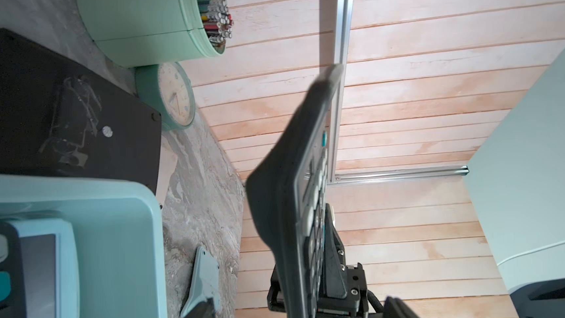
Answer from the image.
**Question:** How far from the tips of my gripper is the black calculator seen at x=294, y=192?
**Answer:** 0.051 metres.

